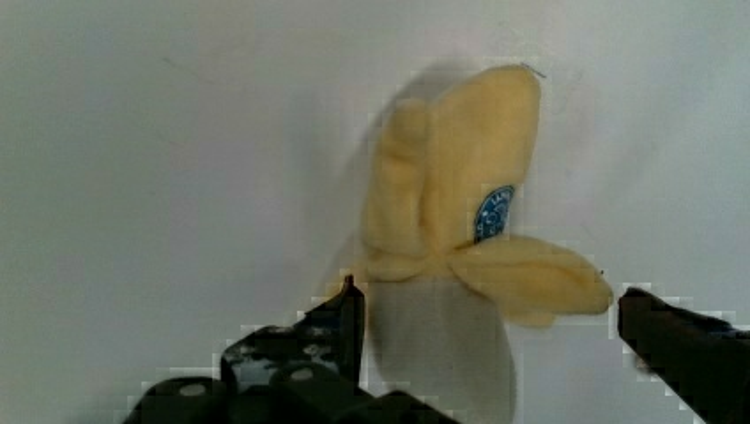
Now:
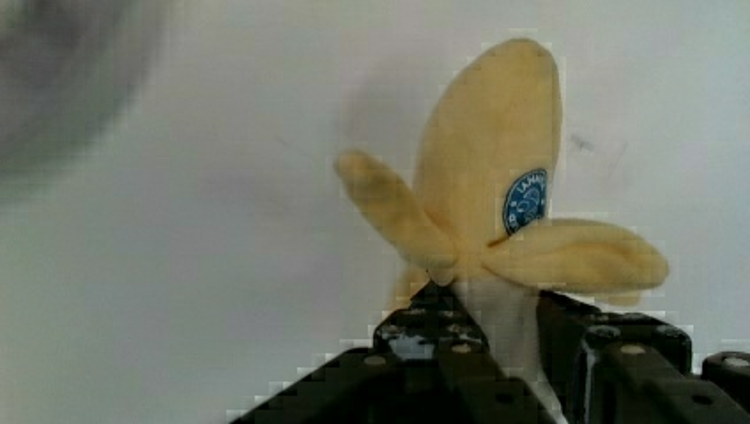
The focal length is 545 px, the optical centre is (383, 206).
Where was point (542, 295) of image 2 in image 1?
on the gripper
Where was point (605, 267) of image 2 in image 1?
moved
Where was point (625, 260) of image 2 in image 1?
moved
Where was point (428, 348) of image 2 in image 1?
on the gripper
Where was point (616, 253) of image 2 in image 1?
moved
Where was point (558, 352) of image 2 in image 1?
on the gripper
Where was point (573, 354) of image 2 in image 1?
on the gripper
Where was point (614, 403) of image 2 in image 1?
on the gripper
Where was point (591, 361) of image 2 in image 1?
on the gripper
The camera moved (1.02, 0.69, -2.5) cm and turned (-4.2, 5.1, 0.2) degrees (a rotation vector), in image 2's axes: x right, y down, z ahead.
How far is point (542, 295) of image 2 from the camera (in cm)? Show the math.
Same point in image 1: it moves with the camera, so can't triangulate
Depth by eye: about 15.8 cm
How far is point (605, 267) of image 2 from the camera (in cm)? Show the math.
Same point in image 1: it moved, so can't triangulate
Depth by eye: about 16.4 cm
